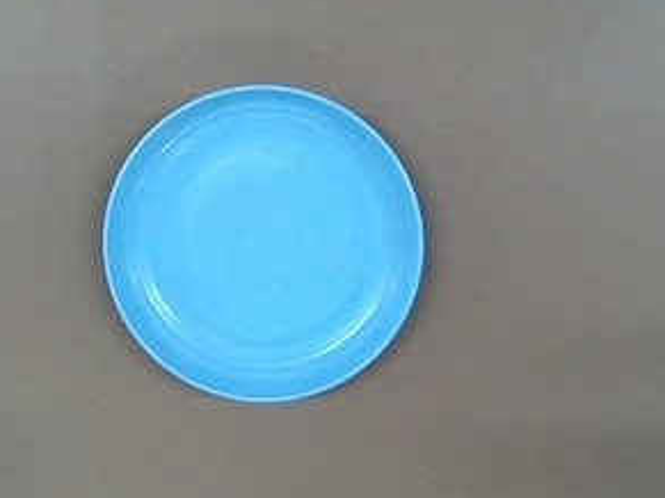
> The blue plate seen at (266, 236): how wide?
19.9 centimetres
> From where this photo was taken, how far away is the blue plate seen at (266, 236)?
The blue plate seen at (266, 236) sits about 56.8 centimetres away.
